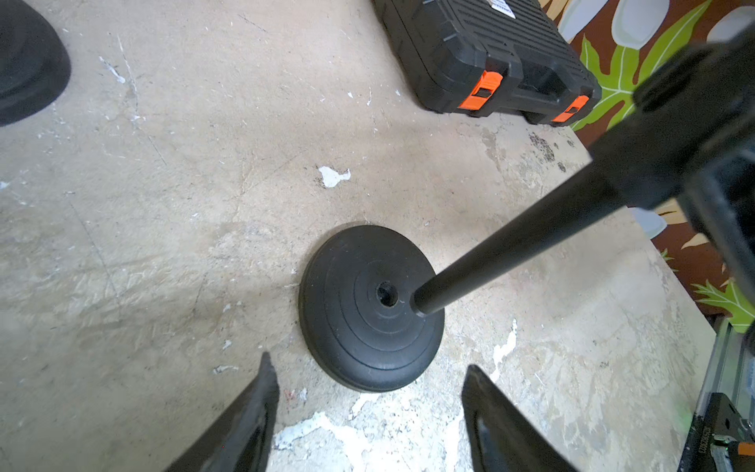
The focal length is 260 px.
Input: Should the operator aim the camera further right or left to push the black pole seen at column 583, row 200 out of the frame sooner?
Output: Left
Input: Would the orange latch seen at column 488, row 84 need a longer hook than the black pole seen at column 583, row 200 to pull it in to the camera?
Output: Yes
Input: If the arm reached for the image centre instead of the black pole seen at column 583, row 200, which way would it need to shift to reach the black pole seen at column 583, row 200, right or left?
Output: Right
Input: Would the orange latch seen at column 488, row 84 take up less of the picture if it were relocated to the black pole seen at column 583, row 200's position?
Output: No
